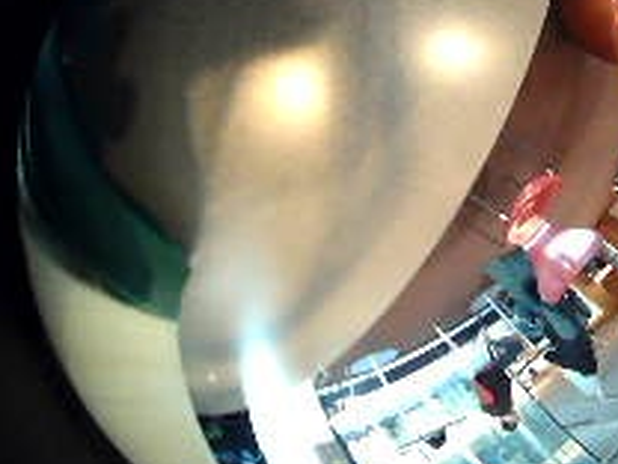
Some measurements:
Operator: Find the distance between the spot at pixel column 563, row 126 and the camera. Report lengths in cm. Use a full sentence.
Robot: The distance from the camera to the spot at pixel column 563, row 126 is 77 cm.
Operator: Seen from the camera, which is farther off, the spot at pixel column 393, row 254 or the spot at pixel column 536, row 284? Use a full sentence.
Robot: Ranking the spot at pixel column 393, row 254 and the spot at pixel column 536, row 284 by depth, the farther comes out as the spot at pixel column 536, row 284.
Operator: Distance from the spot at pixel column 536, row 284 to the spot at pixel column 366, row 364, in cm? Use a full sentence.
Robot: In the real scene, the spot at pixel column 366, row 364 and the spot at pixel column 536, row 284 are separated by 206 cm, point to point.
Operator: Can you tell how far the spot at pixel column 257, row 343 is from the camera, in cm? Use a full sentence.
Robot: Seen from the camera, the spot at pixel column 257, row 343 lies at a depth of 11 cm.
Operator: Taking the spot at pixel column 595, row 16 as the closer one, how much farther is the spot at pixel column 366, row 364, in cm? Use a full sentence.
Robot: The spot at pixel column 366, row 364 sits deeper in the scene than the spot at pixel column 595, row 16, by 245 cm.
